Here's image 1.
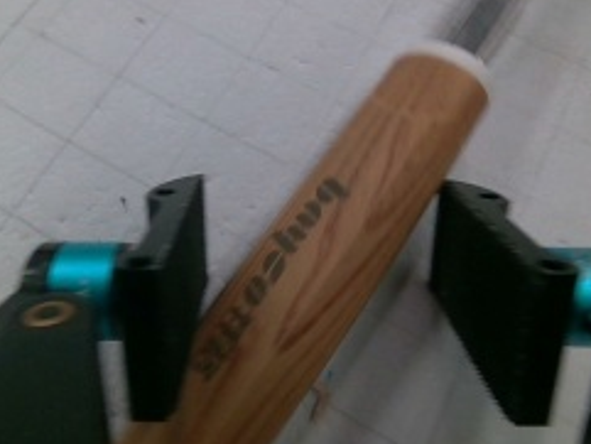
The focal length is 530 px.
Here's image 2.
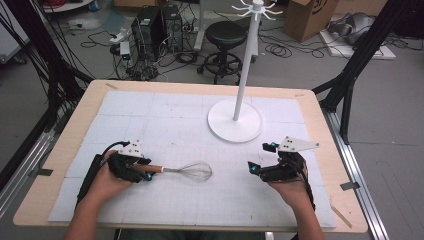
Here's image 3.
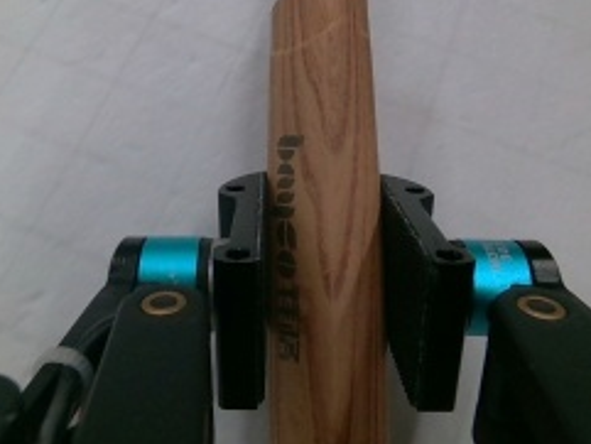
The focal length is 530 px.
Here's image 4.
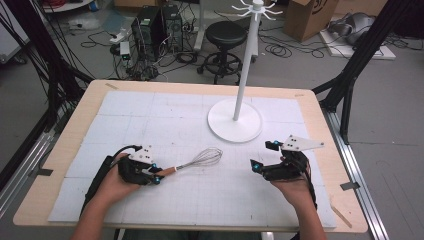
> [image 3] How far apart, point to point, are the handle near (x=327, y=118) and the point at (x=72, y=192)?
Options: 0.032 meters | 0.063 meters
0.063 meters
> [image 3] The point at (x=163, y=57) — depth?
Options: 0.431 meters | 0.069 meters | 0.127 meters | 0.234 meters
0.127 meters
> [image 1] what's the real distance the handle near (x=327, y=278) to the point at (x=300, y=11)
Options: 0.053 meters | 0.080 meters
0.080 meters
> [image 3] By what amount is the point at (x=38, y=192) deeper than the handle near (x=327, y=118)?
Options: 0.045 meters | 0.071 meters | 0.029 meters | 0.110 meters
0.029 meters
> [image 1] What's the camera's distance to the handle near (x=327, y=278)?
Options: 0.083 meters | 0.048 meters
0.083 meters
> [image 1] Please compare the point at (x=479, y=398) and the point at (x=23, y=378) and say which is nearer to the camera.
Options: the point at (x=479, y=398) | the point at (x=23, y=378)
the point at (x=23, y=378)
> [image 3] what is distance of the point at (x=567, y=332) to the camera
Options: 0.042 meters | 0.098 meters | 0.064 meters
0.064 meters
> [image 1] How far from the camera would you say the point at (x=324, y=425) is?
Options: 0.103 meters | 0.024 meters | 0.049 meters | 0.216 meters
0.103 meters
